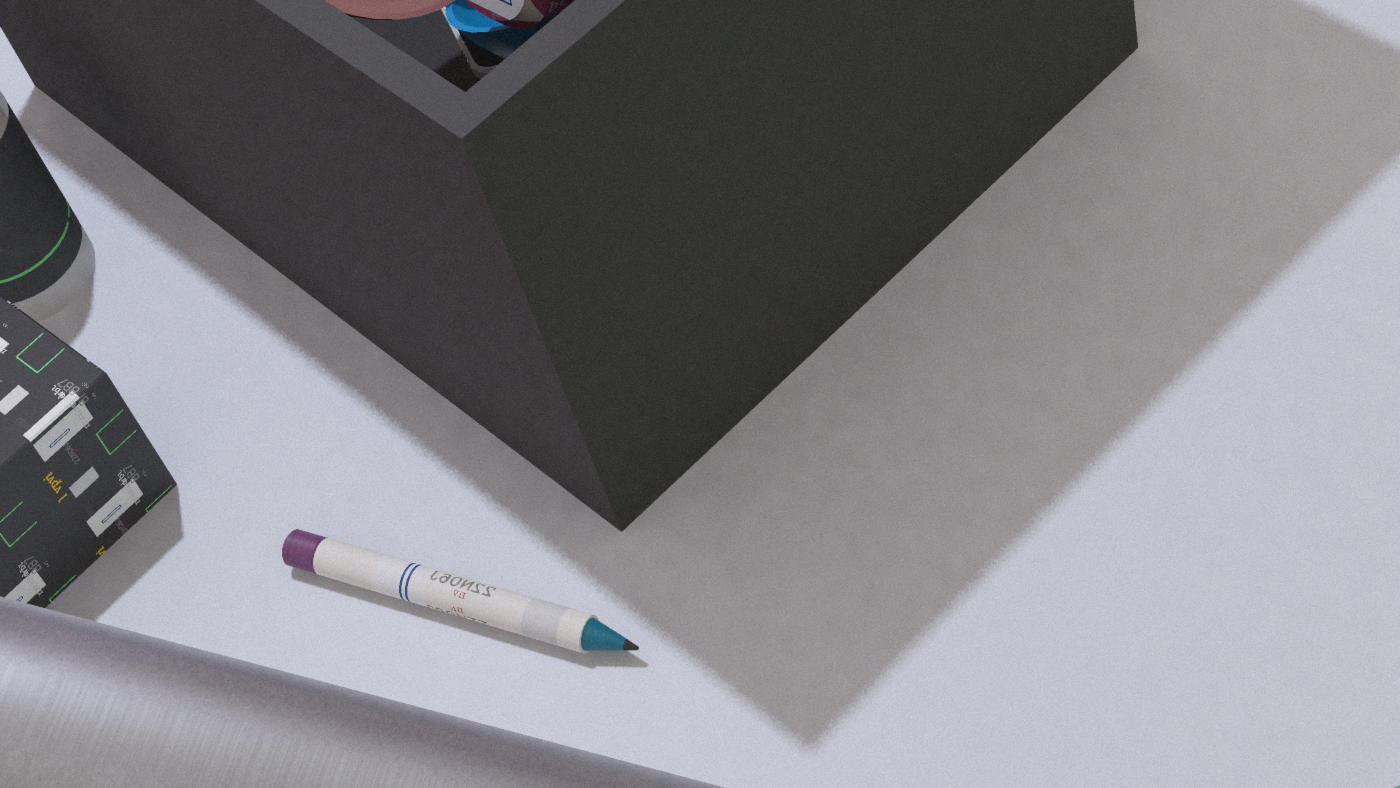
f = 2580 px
What's the as-the-crow-flies distance from pixel (490, 400) to the marker @ (451, 593)?
A) 77 mm B) 47 mm C) 29 mm
A) 77 mm
How far back from the lens is the marker @ (451, 593)?
A) 1353 mm B) 947 mm
B) 947 mm
Tell me the distance from the camera to pixel (893, 259).
A) 1006 mm B) 1932 mm
A) 1006 mm
Estimate the distance from the camera to pixel (180, 419).
A) 101 mm B) 1043 mm C) 220 mm D) 479 mm
B) 1043 mm
How much distance separates the camera from pixel (305, 561)?
A) 973 mm B) 383 mm C) 240 mm D) 611 mm
A) 973 mm
